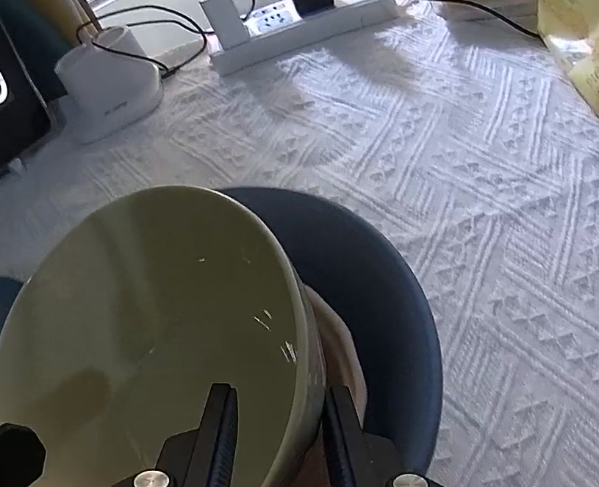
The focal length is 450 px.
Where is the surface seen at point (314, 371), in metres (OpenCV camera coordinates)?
(0.004, 0.030, 0.102)

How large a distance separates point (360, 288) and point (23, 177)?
422 millimetres

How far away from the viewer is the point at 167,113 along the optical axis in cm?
40.1

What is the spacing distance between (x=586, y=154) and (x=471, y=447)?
0.19m

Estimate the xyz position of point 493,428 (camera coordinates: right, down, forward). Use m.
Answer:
(0.087, 0.080, 0.175)

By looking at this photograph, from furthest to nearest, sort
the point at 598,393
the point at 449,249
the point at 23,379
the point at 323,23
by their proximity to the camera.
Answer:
the point at 323,23 > the point at 449,249 > the point at 598,393 > the point at 23,379

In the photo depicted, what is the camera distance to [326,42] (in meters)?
0.40

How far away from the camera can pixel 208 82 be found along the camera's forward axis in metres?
0.41

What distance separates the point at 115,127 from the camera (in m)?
0.41

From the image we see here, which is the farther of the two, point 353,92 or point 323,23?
point 323,23

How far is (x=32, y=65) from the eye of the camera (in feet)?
1.40

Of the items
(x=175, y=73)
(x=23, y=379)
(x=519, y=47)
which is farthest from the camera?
(x=175, y=73)

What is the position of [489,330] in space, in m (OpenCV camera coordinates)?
(0.092, 0.041, 0.202)

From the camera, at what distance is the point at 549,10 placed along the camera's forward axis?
283 mm

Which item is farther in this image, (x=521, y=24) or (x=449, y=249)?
(x=521, y=24)

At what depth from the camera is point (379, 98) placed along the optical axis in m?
0.33

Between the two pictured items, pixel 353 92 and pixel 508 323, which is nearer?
pixel 508 323

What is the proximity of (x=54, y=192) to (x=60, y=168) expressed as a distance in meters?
0.03

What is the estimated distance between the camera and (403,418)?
0.12 meters

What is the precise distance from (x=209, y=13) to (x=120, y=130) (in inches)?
5.57

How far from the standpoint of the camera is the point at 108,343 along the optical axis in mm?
161

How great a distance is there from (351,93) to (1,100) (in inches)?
14.72

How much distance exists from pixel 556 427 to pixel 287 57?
0.37 meters
